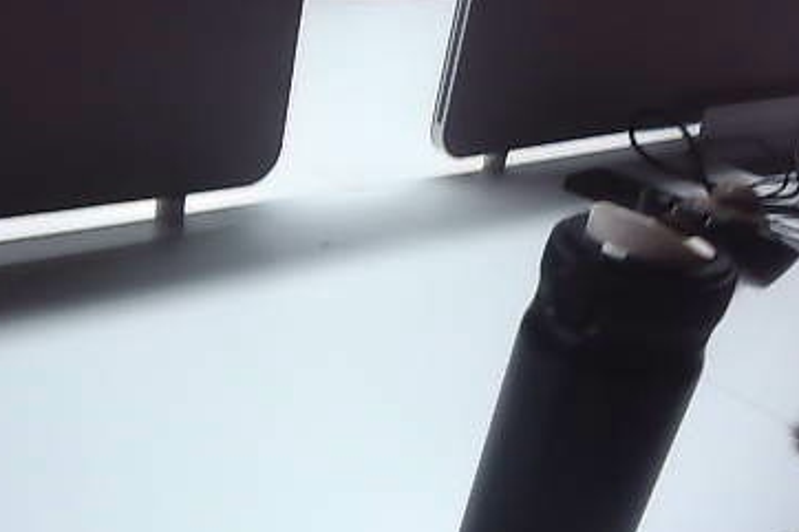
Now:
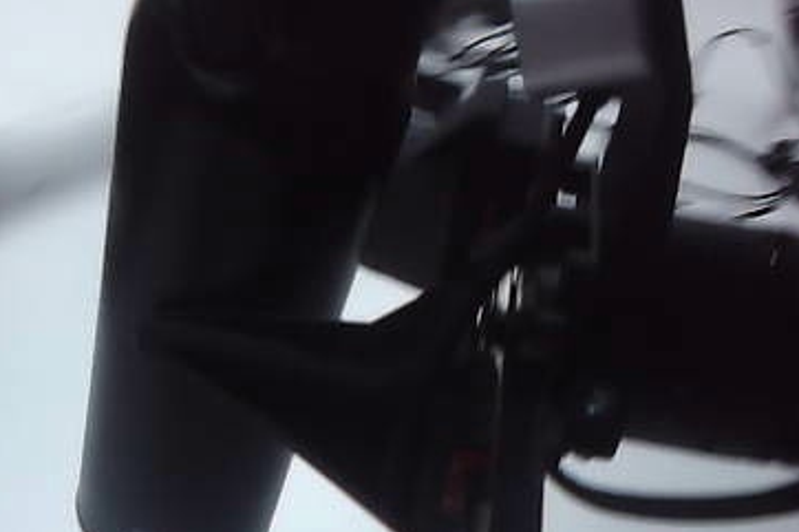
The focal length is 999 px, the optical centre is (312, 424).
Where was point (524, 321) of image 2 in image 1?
moved
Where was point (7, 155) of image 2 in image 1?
[301, 216]
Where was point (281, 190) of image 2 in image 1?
moved
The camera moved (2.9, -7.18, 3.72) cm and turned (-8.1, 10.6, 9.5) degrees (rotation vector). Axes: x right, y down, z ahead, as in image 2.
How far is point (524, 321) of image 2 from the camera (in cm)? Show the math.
Same point in image 1: it moved, so can't triangulate
Depth ≈ 21.4 cm
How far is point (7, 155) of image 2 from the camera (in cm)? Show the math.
Same point in image 1: (301, 216)
Lens distortion: small
Corrected for the turn = (301, 216) rotated by (8.1, -10.6, -9.5) degrees = (61, 78)
Parallax in y = 78 - 155 = -77 px
Pixels from centre = 78 - 424 = -346 px
Depth = (focal length × move down - pixels from centre × move ahead) / parallax = (999 × (-7.18) - (-346) × 3.72) / (-77) = (-7172.82 - (-1287.12)) / (-77) = -5885.7 / (-77) = 76.4 cm
